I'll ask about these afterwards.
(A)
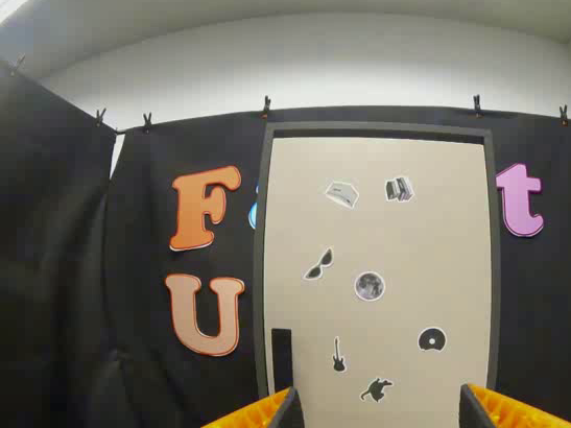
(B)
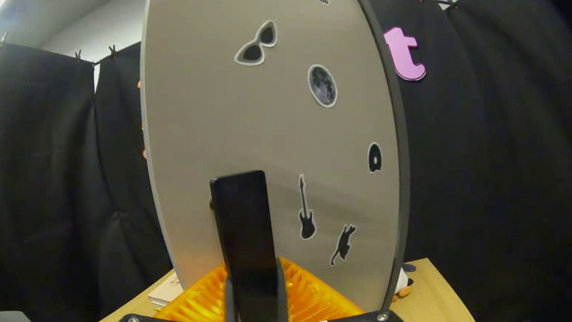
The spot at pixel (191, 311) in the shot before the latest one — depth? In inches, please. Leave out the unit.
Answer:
43.5
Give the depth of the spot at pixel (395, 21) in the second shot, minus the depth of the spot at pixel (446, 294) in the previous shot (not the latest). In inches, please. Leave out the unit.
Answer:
12.5
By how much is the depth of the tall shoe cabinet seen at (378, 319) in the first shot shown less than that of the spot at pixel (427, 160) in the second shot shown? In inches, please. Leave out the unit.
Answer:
13.2
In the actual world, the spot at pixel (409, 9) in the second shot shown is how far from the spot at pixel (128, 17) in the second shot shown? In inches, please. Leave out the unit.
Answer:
72.1
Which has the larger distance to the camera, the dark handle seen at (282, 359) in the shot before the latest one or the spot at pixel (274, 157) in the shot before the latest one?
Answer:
spot at pixel (274, 157) in the shot before the latest one
